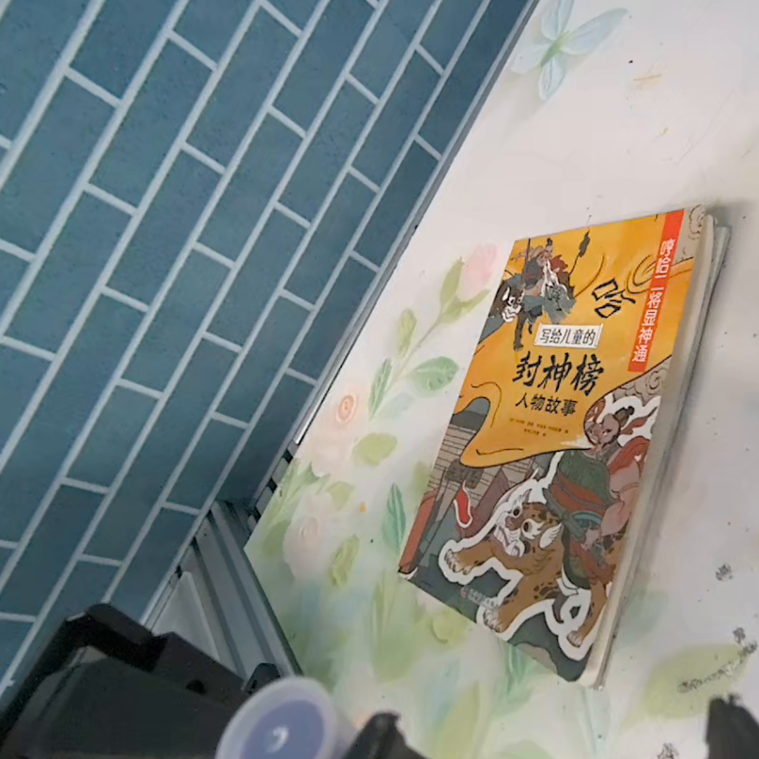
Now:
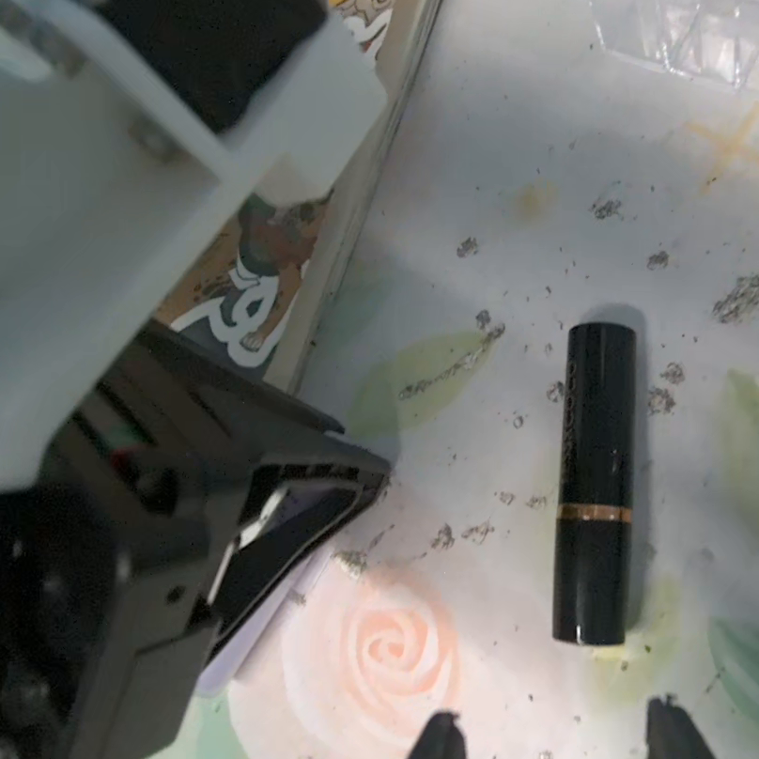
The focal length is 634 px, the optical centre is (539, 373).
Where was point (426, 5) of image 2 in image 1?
[683, 379]
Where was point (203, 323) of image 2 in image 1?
[540, 617]
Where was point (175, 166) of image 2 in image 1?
moved
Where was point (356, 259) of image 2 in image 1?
[640, 571]
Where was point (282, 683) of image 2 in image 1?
out of view
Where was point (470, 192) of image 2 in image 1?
[723, 526]
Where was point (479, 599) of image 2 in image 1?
out of view
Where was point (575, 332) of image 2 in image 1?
out of view
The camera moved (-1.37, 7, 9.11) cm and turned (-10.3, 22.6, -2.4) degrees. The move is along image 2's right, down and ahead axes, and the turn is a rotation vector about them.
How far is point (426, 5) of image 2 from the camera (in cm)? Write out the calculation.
Same point in image 1: (683, 379)
Lens distortion: small, but non-square pixels can throw off triangulation
Depth by eye ≈ 23.3 cm
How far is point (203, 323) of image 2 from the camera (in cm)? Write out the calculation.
Same point in image 1: (540, 617)
Lens distortion: small, but non-square pixels can throw off triangulation
Depth by eye ≈ 21.8 cm
